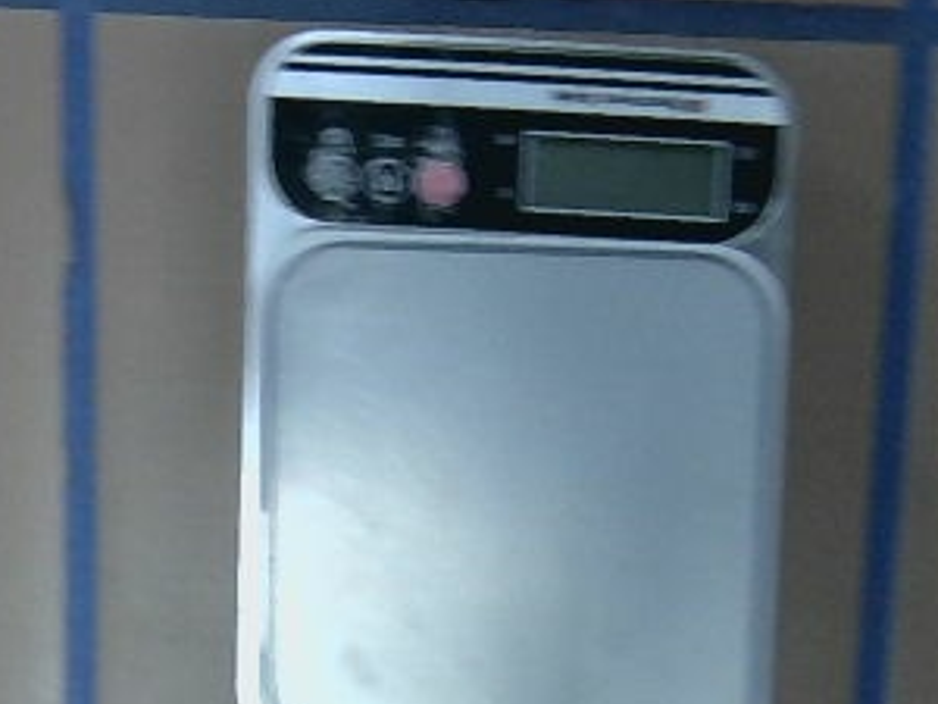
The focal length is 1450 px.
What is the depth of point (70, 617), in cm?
45.1
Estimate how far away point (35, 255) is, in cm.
43.3
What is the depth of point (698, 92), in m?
0.394
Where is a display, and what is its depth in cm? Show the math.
Position in the image: (567, 176)
Endpoints: (521, 170), (730, 183)
Span in the image = sqrt((730 - 521)^2 + (183 - 170)^2) = 209 px
Actual span ≈ 5.8 cm
Distance = focal length * actual span / span in the image = 1450 * 5.8 / 209 = 40.2 cm
